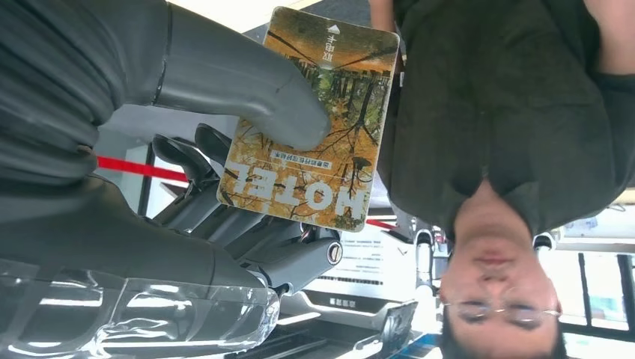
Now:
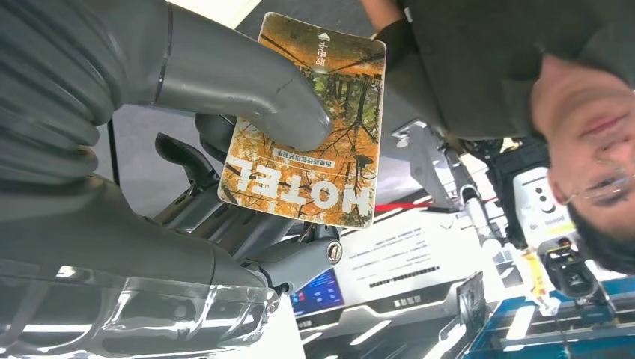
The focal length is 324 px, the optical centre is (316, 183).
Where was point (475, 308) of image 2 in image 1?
[398, 332]
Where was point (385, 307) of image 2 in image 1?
[320, 300]
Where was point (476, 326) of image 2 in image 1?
[392, 348]
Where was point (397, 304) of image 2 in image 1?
[332, 301]
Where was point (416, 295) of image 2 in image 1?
[352, 300]
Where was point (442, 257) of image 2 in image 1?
[389, 276]
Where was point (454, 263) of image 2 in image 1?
[397, 285]
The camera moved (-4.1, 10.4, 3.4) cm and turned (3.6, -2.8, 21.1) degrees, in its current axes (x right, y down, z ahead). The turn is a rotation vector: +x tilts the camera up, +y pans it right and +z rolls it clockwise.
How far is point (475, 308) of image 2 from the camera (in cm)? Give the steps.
Same point in image 1: (398, 332)
Lens distortion: small
Without the rotation = (398, 332) rotated by (-3.6, 2.8, -21.1) degrees = (472, 315)
Parallax in y = 315 - 308 = 7 px, too small to triangulate
Depth by eye ~ 447.7 cm
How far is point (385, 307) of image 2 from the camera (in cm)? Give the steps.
Same point in image 1: (320, 300)
Lens distortion: small
Without the rotation = (320, 300) rotated by (-3.6, 2.8, -21.1) degrees = (383, 311)
Parallax in y = 311 - 307 = 4 px, too small to triangulate
Depth by eye ~ 690.2 cm
